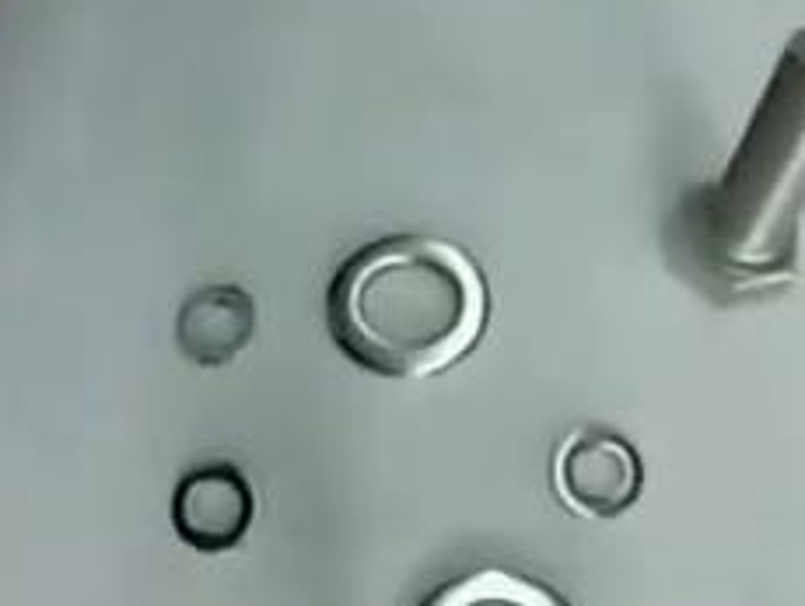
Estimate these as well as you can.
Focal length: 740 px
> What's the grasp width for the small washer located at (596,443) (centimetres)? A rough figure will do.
I'd put it at 2 centimetres.
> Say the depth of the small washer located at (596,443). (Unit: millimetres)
It's roughly 148 millimetres from the lens.
